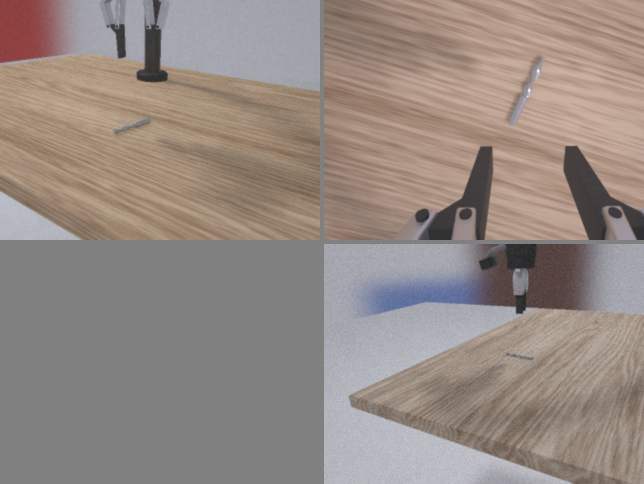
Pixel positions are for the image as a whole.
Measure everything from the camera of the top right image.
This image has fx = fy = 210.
- Up or down from the gripper's aim in the wrist cam: how far to the drill bit?
- Up by 0.6 centimetres.
- If the gripper moves 5 centimetres in the direction it points, is it still short of the drill bit, or not?
- Yep.
